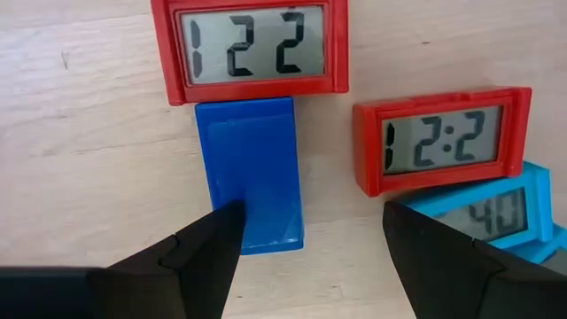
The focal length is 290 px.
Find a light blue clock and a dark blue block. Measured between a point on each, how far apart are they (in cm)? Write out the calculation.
Light blue clock: at (483, 213), depth ≈ 11.3 cm
Dark blue block: at (248, 168), depth ≈ 10.1 cm
Gap in the image plane ≈ 9.3 cm
Depth gap = 11.3 − 10.1 = 1.2 cm
Total distance = √(gap in the image plane² + depth gap²) = √(9.3² + 1.2²) = 9.4 cm
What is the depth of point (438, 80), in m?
0.11
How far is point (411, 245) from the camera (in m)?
0.09
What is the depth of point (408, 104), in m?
0.10
